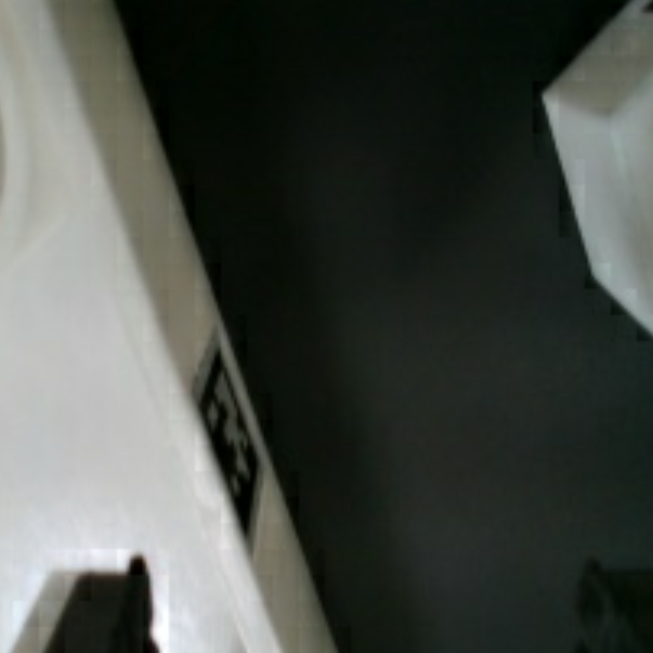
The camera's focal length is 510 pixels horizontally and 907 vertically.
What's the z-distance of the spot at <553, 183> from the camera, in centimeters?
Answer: 13 centimeters.
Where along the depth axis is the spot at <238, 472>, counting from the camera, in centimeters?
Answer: 11 centimeters.
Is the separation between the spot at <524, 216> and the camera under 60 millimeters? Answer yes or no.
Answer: No.
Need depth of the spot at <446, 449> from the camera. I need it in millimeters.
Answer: 137 millimeters.
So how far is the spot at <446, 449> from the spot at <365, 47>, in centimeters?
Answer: 6 centimeters.
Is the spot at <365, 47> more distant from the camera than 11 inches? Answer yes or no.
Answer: No.
